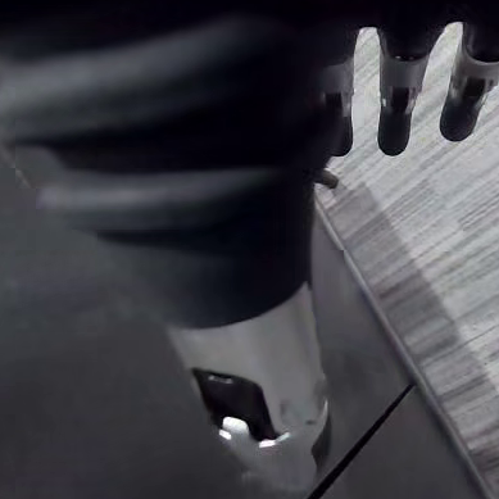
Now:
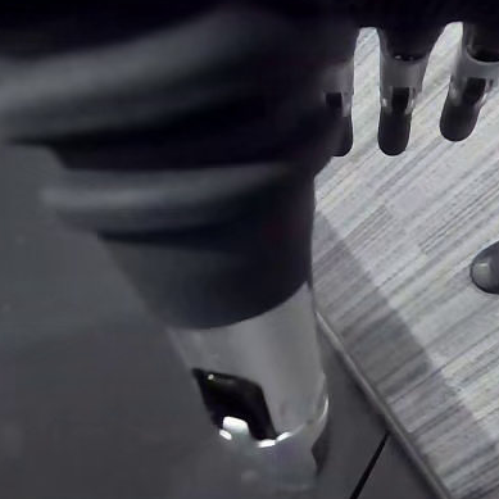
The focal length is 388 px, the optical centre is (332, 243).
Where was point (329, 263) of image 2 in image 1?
[368, 233]
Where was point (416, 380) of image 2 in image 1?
[443, 350]
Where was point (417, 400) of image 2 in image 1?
[443, 369]
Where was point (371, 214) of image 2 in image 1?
[413, 188]
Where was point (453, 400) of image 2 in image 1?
[478, 373]
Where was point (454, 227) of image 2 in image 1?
[496, 205]
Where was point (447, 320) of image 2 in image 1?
[479, 295]
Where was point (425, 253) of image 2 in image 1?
[463, 229]
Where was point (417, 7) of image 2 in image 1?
on the gripper
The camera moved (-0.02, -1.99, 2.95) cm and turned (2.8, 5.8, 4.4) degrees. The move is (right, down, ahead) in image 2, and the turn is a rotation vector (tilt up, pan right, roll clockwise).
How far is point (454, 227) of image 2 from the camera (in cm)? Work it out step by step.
Same point in image 1: (496, 205)
Lens distortion: small
Without the rotation = (496, 205) rotated by (-2.8, -5.8, -4.4) degrees = (448, 215)
Shift in y = 215 - 227 = -12 px
Pixels from centre = 215 - 243 = -28 px
Depth = (focal length * move down - pixels from centre * move ahead) / shift = (388 * (-1.99) - (-28) * 2.95) / (-12) = (-772.12 - (-82.6)) / (-12) = -689.52 / (-12) = 57.5 cm
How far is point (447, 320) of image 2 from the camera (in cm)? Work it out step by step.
Same point in image 1: (479, 295)
Lens distortion: small
Without the rotation = (479, 295) rotated by (-2.8, -5.8, -4.4) degrees = (441, 303)
Shift in y = 303 - 320 = -17 px
Pixels from centre = 303 - 243 = 60 px
Depth = (focal length * move down - pixels from centre * move ahead) / shift = (388 * (-1.99) - 60 * 2.95) / (-17) = (-772.12 - 177) / (-17) = -949.12 / (-17) = 55.8 cm
